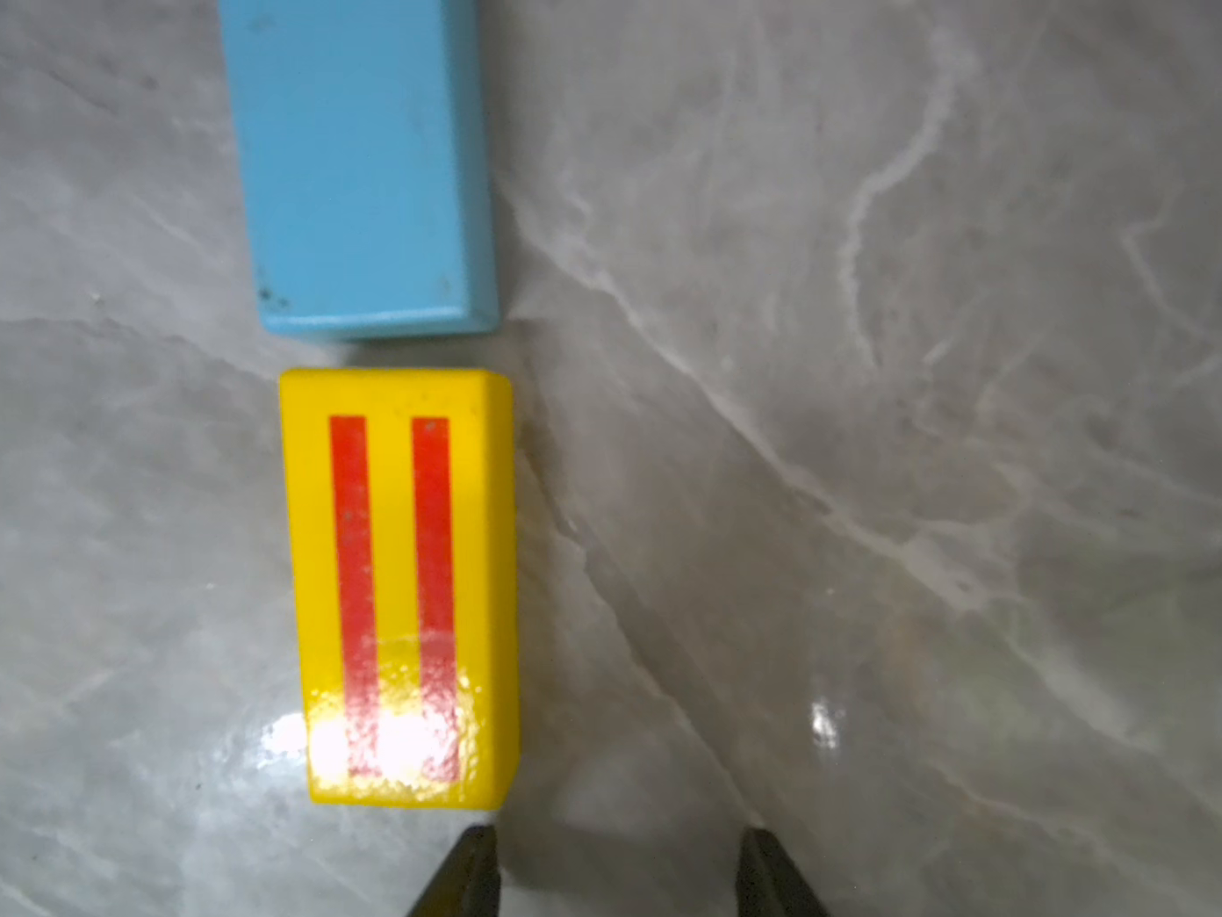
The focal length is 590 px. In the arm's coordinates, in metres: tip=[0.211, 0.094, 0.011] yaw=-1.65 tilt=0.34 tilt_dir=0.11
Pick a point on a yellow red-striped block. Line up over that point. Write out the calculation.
Yellow red-striped block: at (398, 441)
Where the gripper would land: (624, 841)
Error right in the image ≈ -0.029 m
Error up in the image ≈ 0.063 m
Image right, in the arm's axes = (cos(yaw), sin(yaw)) = (cos(-1.65), sin(-1.65)) = (-0.079, -0.997)
Image up, in the arm's axes = (-sin(yaw), cos(yaw)) = (0.997, -0.079)
Move = error right × image right + error up × image up = -0.029 × (-0.079, -0.997) + 0.063 × (0.997, -0.079) = (0.065, 0.024) m
Target = tip + move = (0.211, 0.094) + (0.065, 0.024) = (0.276, 0.118) m
Length of the move = √(0.065² + 0.024²) = 0.069 m
Lined up to begin with (within 0.02 m)? 0.069 ≥ 0.02, so no
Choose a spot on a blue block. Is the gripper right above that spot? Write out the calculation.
Blue block: at (357, 82)
Where the gripper would land: (624, 841)
Error right in the image ≈ -0.032 m
Error up in the image ≈ 0.104 m
Image right, in the arm's axes = (cos(yaw), sin(yaw)) = (cos(-1.65), sin(-1.65)) = (-0.079, -0.997)
Image up, in the arm's axes = (-sin(yaw), cos(yaw)) = (0.997, -0.079)
Move = error right × image right + error up × image up = -0.032 × (-0.079, -0.997) + 0.104 × (0.997, -0.079) = (0.106, 0.024) m
Target = tip + move = (0.211, 0.094) + (0.106, 0.024) = (0.317, 0.118) m
Length of the move = √(0.106² + 0.024²) = 0.109 m
Lined up (within 0.02 m)? 0.109 ≥ 0.02, so no
